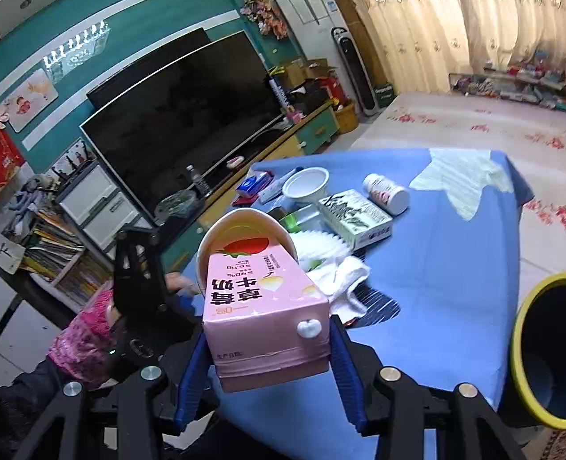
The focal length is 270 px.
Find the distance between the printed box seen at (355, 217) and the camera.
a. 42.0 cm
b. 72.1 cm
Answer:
a
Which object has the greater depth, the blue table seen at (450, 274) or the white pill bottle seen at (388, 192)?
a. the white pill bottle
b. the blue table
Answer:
a
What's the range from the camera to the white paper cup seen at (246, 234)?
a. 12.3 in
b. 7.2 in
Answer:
b
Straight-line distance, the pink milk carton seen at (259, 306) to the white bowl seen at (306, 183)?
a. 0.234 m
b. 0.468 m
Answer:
b
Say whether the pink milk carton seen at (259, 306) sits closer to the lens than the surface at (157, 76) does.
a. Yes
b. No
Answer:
a
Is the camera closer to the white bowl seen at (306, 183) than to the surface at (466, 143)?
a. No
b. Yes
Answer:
b
